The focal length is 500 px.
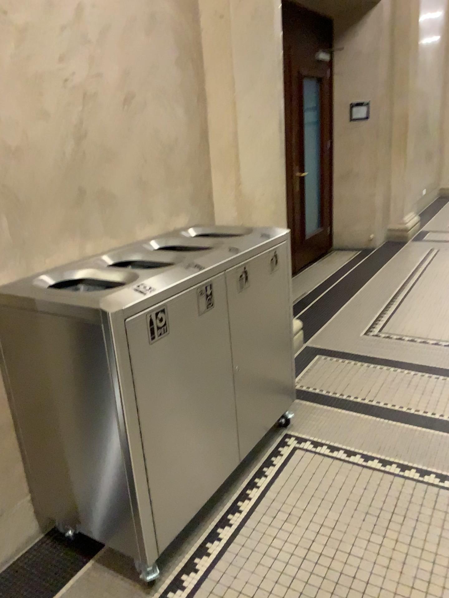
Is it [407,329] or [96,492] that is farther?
[407,329]

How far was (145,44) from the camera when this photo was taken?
2195 mm

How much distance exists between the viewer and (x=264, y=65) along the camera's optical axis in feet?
9.29

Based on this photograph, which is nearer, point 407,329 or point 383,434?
point 383,434

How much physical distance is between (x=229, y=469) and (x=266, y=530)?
300 millimetres

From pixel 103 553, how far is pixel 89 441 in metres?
0.56

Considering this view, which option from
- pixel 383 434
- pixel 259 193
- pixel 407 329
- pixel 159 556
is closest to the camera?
pixel 159 556

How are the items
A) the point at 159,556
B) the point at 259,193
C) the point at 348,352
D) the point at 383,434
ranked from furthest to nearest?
the point at 348,352 → the point at 259,193 → the point at 383,434 → the point at 159,556

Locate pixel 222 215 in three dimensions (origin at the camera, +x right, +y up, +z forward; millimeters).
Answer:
(-18, 449, 2711)

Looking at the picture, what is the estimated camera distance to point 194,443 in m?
1.79

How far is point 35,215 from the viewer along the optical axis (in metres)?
1.79

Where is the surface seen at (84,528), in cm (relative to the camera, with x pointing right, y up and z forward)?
(-50, -82, 177)

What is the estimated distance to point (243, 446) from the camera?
2145mm

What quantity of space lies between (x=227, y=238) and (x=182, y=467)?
1051 millimetres

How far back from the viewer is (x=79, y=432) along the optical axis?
1589mm

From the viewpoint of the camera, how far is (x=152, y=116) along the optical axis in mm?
2283

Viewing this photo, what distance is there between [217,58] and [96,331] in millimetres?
1762

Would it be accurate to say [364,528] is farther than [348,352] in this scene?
No

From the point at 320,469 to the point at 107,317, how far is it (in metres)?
1.31

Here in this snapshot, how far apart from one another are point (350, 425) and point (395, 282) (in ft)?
8.16

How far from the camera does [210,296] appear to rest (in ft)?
5.83

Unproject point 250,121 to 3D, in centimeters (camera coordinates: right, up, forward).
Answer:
(14, 97, 274)

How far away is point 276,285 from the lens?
2.22 metres
